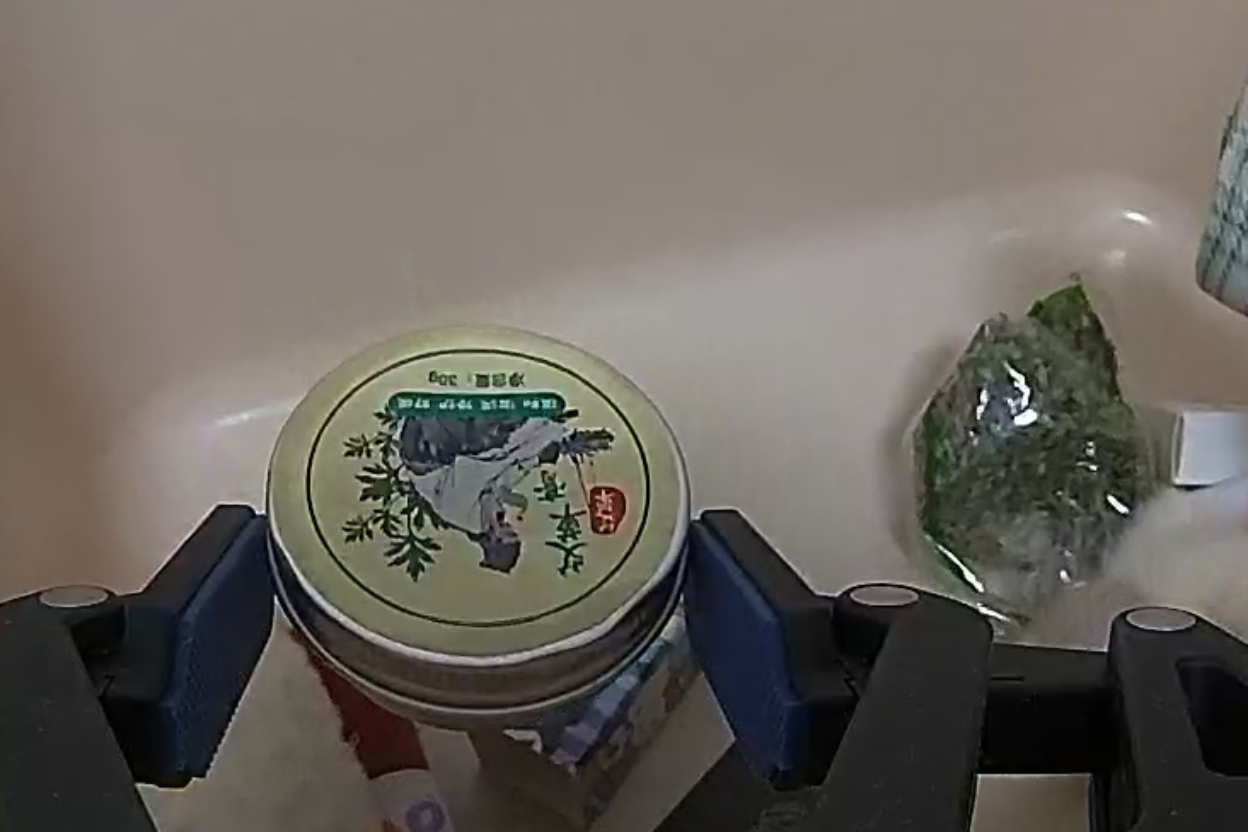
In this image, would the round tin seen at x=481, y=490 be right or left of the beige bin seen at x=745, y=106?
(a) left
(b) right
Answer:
(a)
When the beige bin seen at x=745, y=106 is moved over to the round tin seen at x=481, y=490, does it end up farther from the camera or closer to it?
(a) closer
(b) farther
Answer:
(a)
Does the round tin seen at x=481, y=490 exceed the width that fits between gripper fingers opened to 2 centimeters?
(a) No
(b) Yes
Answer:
(b)
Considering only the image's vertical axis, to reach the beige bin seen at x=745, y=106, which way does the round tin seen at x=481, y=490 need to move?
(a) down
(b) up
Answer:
(b)
